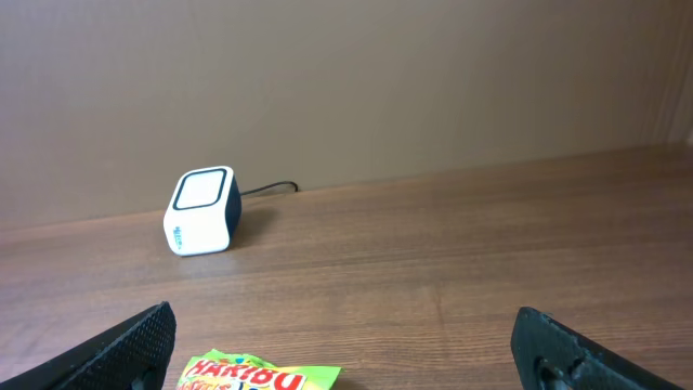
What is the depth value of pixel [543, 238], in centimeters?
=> The depth is 41.2 centimeters.
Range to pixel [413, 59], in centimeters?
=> That's 54.4 centimeters.
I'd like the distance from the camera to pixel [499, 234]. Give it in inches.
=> Pixel [499, 234] sits about 17.1 inches away.
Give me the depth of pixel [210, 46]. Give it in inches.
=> Close to 21.3 inches.
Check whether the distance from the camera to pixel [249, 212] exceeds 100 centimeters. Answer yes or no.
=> No
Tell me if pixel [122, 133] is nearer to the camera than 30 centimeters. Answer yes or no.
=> No
